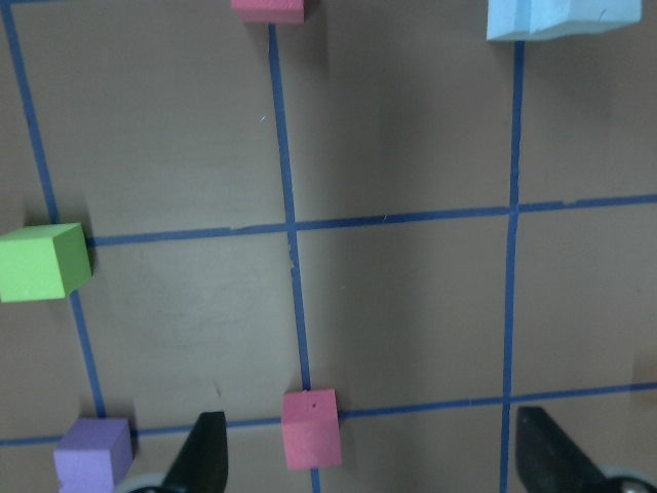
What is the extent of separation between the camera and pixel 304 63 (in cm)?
46.5

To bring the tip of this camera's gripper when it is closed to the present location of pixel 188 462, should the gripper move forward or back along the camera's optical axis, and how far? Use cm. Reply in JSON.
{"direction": "back", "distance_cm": 4.5}

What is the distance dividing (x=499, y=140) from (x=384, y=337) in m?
0.25

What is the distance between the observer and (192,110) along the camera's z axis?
18.53 inches

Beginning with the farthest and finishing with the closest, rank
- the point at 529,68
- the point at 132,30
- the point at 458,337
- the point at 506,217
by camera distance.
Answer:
the point at 458,337 > the point at 506,217 > the point at 529,68 > the point at 132,30

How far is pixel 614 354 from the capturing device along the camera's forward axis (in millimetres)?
570

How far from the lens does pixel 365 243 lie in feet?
1.70

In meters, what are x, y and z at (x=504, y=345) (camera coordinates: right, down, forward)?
(0.203, 0.114, 0.559)

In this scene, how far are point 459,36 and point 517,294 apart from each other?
28.4 centimetres

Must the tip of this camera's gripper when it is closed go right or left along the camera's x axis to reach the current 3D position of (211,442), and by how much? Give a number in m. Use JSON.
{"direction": "left", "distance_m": 0.045}

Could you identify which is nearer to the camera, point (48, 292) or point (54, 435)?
point (48, 292)

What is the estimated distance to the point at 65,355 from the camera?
1.750 ft

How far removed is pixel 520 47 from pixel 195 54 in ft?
1.05

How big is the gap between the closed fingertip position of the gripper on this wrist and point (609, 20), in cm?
36.6

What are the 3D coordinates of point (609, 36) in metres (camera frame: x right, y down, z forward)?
(0.278, -0.212, 0.474)

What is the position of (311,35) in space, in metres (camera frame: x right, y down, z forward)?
(-0.019, -0.205, 0.459)

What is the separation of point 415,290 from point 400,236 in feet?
0.21

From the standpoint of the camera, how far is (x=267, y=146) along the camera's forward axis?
19.05 inches

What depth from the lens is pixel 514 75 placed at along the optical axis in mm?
479

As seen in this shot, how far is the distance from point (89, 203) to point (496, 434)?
0.54 meters

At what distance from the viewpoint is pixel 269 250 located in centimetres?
51.3

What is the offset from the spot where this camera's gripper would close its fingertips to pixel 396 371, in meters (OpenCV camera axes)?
(0.065, 0.087, 0.400)

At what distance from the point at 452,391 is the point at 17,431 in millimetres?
515

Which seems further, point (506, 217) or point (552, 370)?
point (552, 370)

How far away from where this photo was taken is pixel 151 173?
48.5cm

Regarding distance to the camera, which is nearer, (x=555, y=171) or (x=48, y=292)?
(x=48, y=292)

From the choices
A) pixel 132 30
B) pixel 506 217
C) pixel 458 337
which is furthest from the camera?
pixel 458 337
